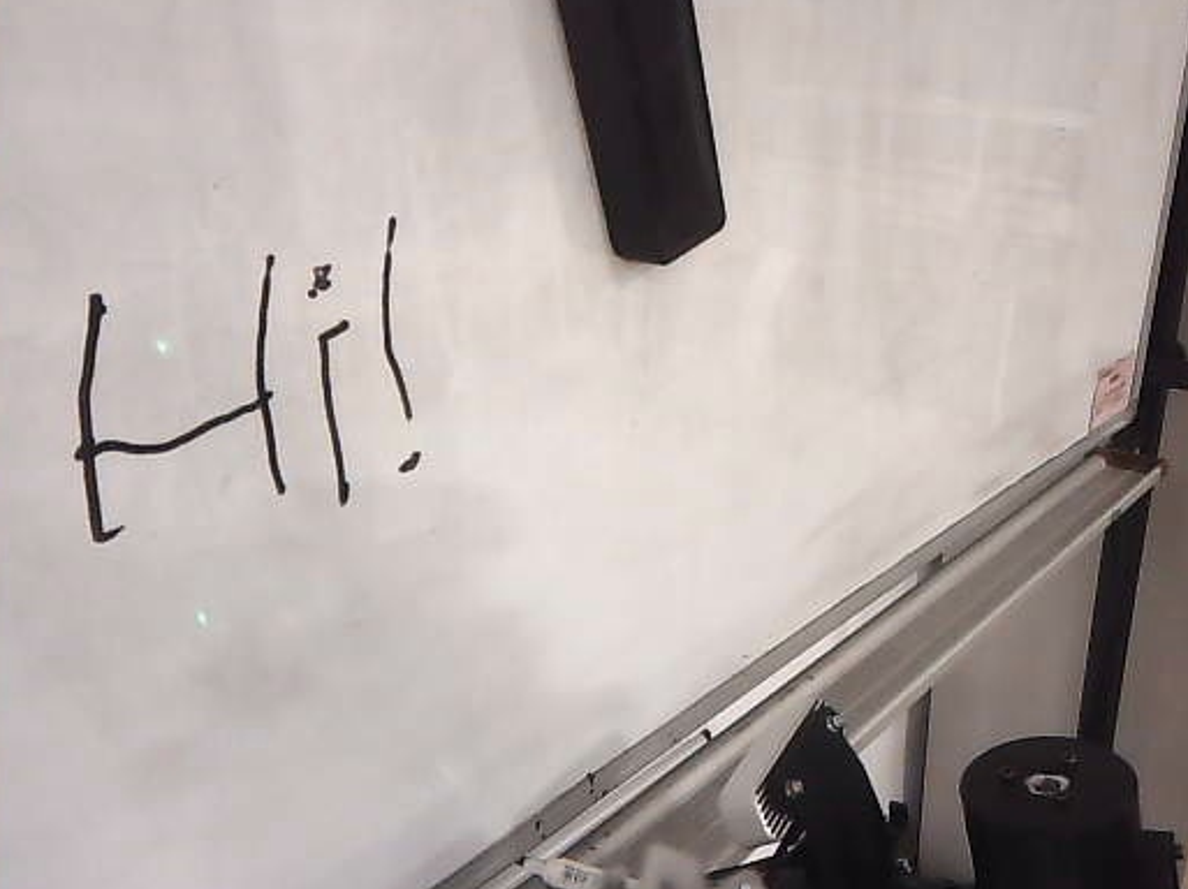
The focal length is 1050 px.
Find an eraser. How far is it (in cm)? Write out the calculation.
Location: (638, 91)
Edges: (579, 109), (705, 89)
Span in pixels = √((705 - 579)² + (109 - 89)²) = 128 px
Real span ≈ 5.2 cm
Distance from the camera = focal length · real span / span in pixels = 1050 · 5.2 / 128 = 42.7 cm
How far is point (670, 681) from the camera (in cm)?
58.7
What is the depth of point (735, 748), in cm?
61.9
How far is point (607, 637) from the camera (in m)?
0.530
